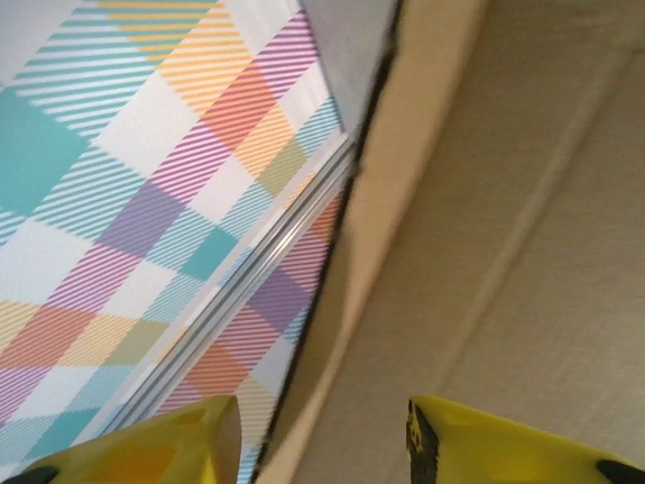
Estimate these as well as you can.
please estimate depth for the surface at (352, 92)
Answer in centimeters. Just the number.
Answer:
58.5
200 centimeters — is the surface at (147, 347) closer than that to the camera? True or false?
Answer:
True
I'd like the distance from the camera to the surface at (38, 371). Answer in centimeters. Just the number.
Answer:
52.3
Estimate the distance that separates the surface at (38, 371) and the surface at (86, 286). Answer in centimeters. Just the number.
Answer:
12.9
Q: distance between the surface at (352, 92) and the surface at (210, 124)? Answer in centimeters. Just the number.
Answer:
19.9
